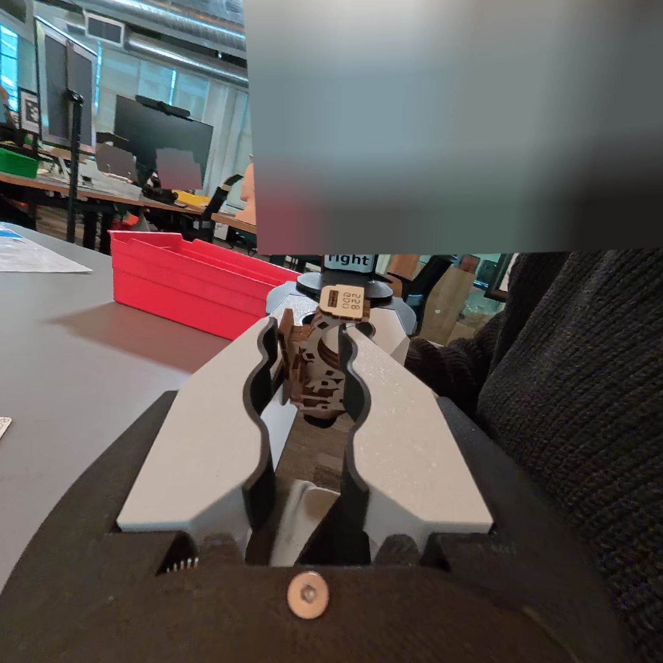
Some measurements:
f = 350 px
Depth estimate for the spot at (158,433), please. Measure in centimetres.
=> ~7.8 cm.
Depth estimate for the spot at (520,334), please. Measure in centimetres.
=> ~24.8 cm.
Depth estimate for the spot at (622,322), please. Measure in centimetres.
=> ~15.6 cm.
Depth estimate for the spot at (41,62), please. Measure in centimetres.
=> ~105.3 cm.
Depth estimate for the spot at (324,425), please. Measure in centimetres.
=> ~29.0 cm.
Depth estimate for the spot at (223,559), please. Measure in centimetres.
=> ~5.4 cm.
